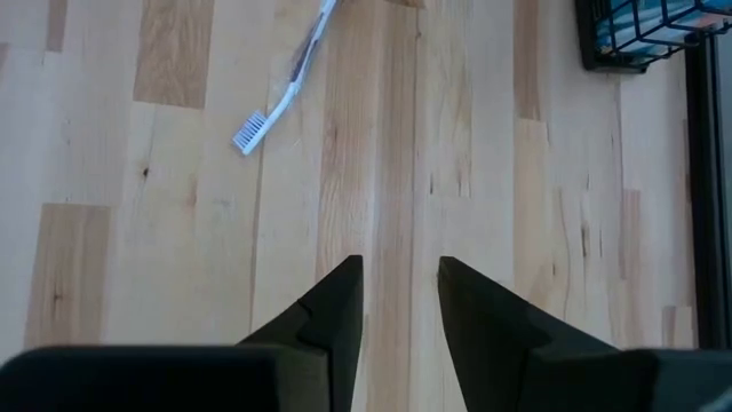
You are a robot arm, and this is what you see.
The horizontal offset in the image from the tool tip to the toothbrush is 9.2 centimetres to the left.
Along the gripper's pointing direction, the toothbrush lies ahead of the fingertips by 17.2 centimetres.
